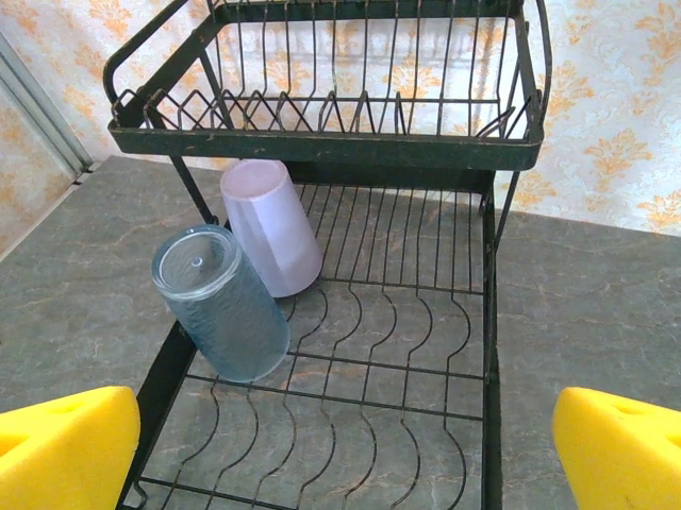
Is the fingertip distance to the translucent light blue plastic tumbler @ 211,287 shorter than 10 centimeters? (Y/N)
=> N
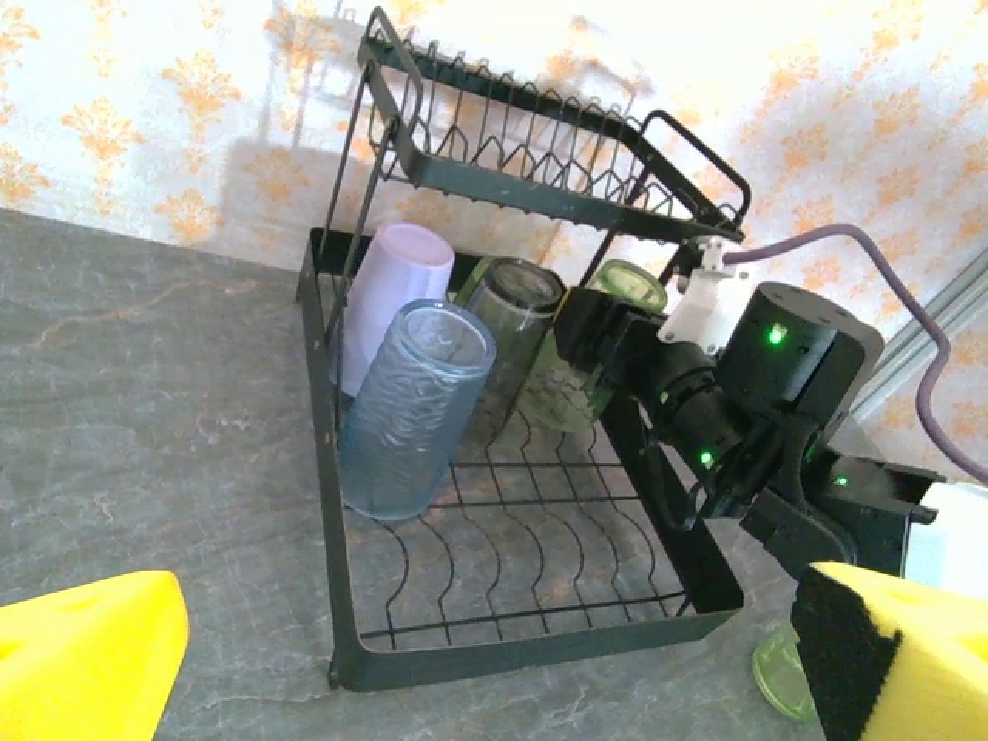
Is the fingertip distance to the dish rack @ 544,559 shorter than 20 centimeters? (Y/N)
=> N
